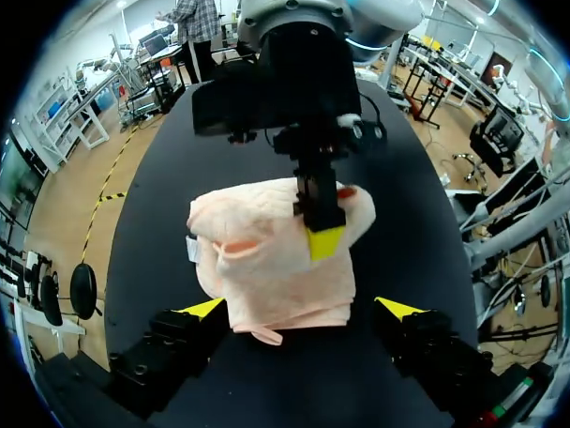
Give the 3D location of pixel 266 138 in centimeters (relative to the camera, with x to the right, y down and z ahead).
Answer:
(-3.6, -14.5, 36.3)

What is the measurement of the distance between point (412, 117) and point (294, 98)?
2343 mm

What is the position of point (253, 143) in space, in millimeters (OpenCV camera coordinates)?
(-61, -137, 364)

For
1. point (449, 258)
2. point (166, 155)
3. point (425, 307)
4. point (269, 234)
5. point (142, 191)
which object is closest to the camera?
point (269, 234)

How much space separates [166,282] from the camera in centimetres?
23.8

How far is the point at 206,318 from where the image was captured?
0.279 feet

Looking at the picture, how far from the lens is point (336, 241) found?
0.151 metres

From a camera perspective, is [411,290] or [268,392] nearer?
[268,392]

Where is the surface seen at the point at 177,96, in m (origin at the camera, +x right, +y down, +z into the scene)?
(-1.258, -1.377, 1.762)

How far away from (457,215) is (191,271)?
116.4 centimetres

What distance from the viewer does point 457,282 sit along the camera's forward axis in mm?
231

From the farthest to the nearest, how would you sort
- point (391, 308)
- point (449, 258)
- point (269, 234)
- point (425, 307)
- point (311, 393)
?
point (449, 258) → point (425, 307) → point (311, 393) → point (269, 234) → point (391, 308)

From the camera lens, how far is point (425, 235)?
0.274 meters

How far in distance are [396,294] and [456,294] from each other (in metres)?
0.135

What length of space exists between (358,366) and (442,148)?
2163 mm

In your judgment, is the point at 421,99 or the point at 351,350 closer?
the point at 351,350

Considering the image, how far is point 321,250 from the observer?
0.152 metres

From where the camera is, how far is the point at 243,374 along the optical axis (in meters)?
0.185

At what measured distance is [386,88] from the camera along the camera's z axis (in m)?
1.756

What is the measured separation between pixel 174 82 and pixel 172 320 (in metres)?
2.646

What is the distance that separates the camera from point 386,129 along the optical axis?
15.88 inches

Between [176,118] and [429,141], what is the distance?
2.100 meters

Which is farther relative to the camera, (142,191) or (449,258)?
(142,191)
